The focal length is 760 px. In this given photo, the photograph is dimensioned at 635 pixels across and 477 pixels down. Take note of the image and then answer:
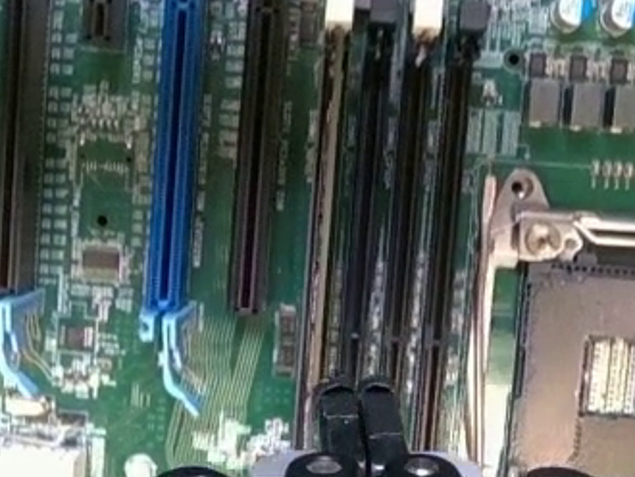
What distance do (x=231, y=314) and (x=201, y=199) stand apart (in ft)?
0.102

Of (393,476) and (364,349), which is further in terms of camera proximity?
(364,349)

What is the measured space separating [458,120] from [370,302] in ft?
0.168

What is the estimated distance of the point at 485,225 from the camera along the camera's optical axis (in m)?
0.178

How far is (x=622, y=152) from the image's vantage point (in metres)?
0.193

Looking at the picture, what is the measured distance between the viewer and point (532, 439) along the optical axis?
0.653 ft

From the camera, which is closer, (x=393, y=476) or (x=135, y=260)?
(x=393, y=476)

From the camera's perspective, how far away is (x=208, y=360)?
200 mm

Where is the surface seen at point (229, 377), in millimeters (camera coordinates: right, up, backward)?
(-23, -36, -200)

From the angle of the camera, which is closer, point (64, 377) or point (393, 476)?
point (393, 476)

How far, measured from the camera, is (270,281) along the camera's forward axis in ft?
0.648

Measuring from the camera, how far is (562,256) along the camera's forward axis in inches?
7.62

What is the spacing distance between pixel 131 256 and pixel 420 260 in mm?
75

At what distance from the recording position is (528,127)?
19.2 centimetres

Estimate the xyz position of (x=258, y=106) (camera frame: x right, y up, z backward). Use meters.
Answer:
(-0.014, 0.032, -0.183)

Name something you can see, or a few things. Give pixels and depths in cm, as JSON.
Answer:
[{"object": "motherboard", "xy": [106, 168], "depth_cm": 19.4}, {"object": "bare CPU socket", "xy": [624, 347], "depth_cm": 19.7}]

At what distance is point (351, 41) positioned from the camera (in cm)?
18.7

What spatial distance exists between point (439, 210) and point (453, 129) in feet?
0.067
